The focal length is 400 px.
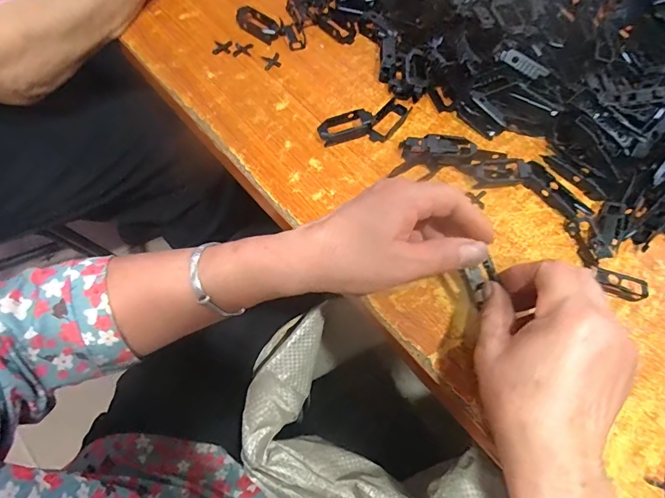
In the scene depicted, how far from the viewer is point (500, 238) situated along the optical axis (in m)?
0.331

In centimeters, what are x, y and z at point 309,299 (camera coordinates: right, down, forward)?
(-2.5, 5.6, 44.1)

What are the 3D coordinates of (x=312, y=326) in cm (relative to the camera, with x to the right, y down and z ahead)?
(-2.1, 8.0, 41.1)

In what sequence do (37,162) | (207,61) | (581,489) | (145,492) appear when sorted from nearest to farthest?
(581,489) < (145,492) < (207,61) < (37,162)

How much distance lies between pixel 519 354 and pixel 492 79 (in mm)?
273

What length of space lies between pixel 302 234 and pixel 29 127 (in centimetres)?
37.2

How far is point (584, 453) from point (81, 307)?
0.294 m

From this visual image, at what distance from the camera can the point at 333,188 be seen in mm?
340

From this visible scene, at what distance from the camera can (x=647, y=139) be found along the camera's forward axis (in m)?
0.340

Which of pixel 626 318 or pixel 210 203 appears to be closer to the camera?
pixel 626 318

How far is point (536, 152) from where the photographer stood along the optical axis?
0.371 metres

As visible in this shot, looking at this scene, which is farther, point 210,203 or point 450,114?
point 210,203

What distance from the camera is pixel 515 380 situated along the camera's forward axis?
8.27 inches

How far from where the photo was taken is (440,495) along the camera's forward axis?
36.0cm

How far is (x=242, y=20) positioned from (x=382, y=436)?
632 millimetres

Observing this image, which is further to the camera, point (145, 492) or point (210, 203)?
point (210, 203)

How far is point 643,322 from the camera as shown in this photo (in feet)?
1.002

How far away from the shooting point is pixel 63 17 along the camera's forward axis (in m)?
0.355

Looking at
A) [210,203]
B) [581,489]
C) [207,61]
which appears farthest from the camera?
[210,203]

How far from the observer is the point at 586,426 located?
0.199 m

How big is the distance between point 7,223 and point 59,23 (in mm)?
240

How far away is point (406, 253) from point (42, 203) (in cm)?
44.9

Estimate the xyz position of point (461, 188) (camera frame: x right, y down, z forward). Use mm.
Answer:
(114, -54, 351)
